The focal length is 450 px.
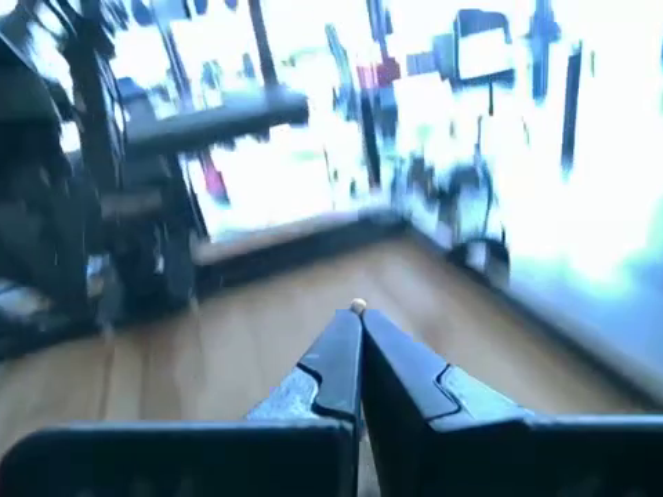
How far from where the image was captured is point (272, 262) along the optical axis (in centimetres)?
61.4

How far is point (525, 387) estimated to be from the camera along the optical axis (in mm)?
377

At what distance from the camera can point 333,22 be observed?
261.5 cm

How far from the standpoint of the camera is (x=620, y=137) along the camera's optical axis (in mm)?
3247

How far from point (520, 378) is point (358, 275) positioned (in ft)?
0.794

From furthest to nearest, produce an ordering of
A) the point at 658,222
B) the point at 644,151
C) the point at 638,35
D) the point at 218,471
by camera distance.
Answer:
1. the point at 638,35
2. the point at 644,151
3. the point at 658,222
4. the point at 218,471

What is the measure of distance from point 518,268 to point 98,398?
477 mm

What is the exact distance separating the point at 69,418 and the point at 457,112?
2957mm

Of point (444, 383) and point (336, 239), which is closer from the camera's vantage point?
point (444, 383)

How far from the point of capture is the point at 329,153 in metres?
2.902

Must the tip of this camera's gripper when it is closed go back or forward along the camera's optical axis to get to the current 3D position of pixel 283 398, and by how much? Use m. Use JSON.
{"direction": "back", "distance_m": 0.045}

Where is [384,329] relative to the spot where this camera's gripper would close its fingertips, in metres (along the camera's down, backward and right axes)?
(-0.002, 0.017, 0.003)

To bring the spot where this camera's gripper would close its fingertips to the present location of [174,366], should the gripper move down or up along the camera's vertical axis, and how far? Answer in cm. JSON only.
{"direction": "down", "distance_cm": 10.7}

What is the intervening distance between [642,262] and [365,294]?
6.286ft

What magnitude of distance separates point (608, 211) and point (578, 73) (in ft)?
3.874

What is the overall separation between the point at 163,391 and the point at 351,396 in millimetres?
430

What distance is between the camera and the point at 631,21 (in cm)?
330.4

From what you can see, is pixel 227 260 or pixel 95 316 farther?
pixel 227 260

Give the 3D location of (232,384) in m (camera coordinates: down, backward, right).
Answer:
(0.132, -0.436, -0.096)

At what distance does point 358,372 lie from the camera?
0.240 feet

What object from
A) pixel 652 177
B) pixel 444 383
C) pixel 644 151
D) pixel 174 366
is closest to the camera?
pixel 444 383

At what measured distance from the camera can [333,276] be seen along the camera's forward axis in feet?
1.912

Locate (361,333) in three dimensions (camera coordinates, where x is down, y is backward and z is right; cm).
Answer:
(1.7, -9.0, 0.6)

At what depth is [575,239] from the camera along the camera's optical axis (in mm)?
2195

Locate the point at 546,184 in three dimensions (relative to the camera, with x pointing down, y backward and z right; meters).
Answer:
(-0.401, -2.835, 1.341)

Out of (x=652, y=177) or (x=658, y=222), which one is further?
(x=652, y=177)

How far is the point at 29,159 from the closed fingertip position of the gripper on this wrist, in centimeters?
26.2
